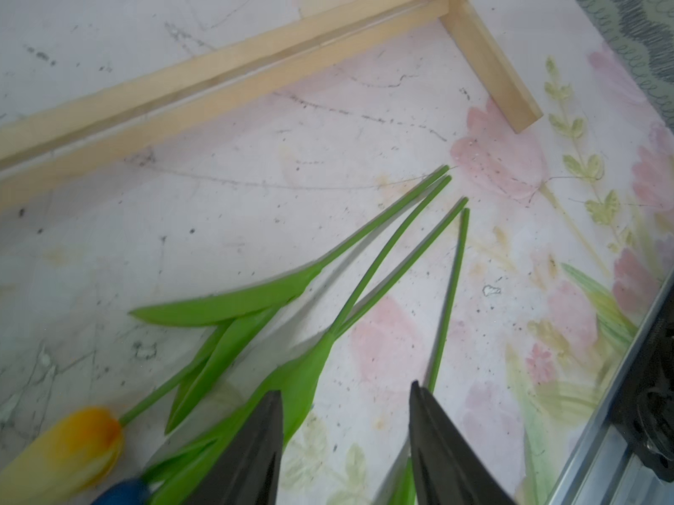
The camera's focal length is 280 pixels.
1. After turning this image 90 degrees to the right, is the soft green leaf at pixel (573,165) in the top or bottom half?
bottom
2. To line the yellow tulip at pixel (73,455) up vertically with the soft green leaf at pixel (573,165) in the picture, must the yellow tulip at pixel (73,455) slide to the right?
yes
